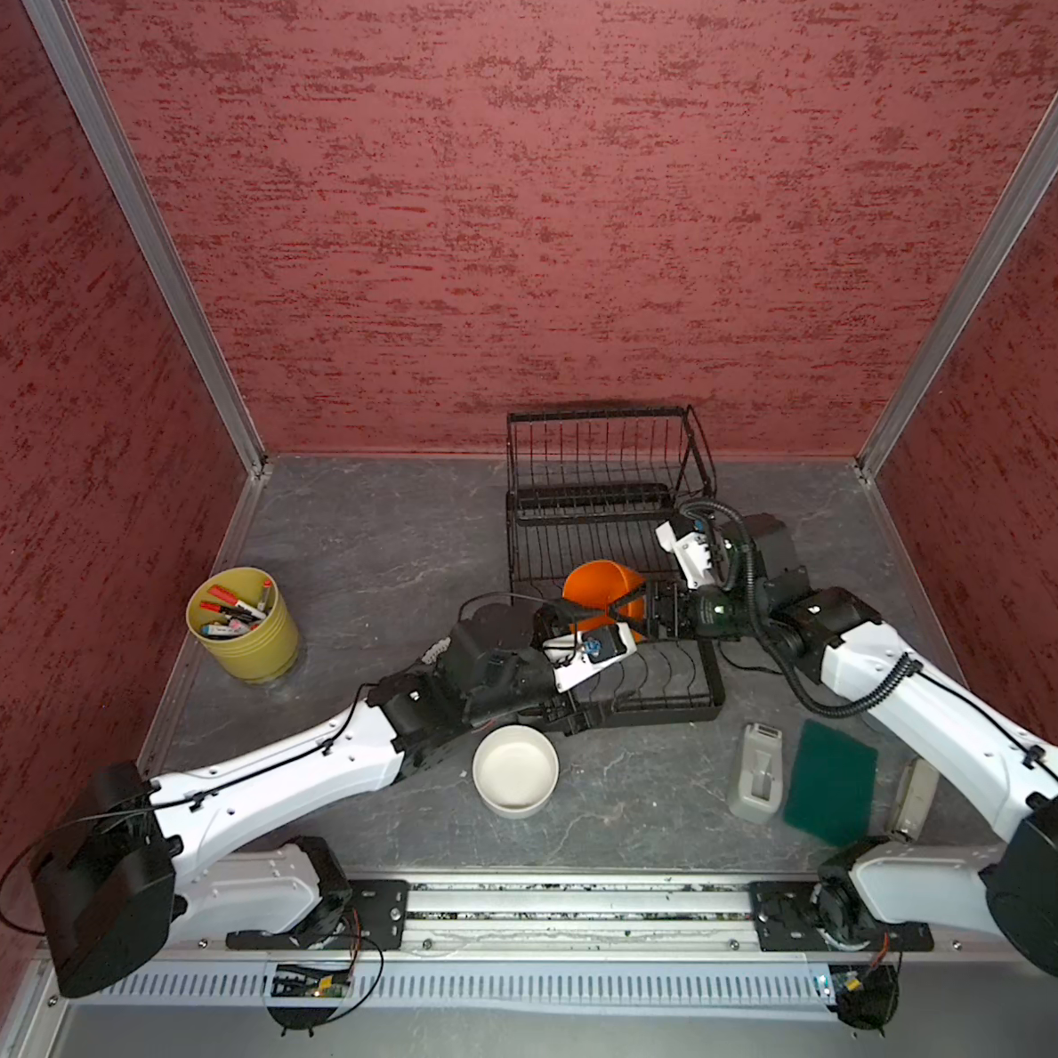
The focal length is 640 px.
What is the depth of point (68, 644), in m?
0.774
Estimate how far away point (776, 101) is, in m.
0.797
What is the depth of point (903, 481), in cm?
118.0
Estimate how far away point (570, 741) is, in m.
0.884
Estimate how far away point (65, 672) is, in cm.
77.4
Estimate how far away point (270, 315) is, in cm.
104.2
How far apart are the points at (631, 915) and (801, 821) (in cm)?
24.9
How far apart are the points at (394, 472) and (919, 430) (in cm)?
95.1
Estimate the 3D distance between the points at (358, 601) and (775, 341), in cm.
80.6
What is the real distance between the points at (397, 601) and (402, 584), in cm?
3.4
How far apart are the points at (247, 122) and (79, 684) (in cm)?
73.6
